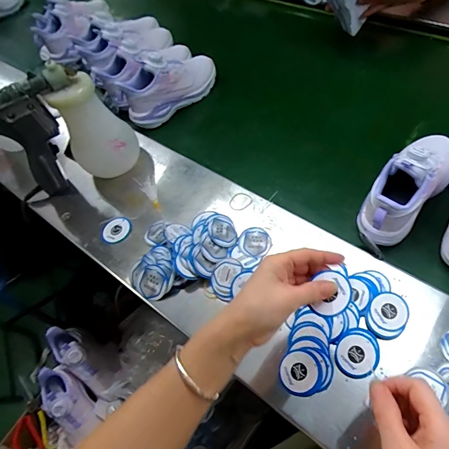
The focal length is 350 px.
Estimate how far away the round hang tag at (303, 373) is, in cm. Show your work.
Opposite edges: (301, 349), (301, 397)
Actual span ≈ 5.7 cm
Apparent span = 397 - 349 = 48 px
Distance = focal length · actual span / apparent span = 350 · 5.7 / 48 = 41.6 cm
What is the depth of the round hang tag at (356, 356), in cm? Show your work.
Opposite edges: (356, 328), (356, 379)
Actual span ≈ 6.1 cm
Apparent span = 379 - 328 = 51 px
Distance = focal length · actual span / apparent span = 350 · 6.1 / 51 = 41.9 cm
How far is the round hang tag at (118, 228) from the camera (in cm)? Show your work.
Opposite edges: (101, 230), (131, 230)
Actual span ≈ 5.0 cm
Apparent span = 131 - 101 = 30 px
Distance = focal length · actual span / apparent span = 350 · 5.0 / 30 = 58.3 cm
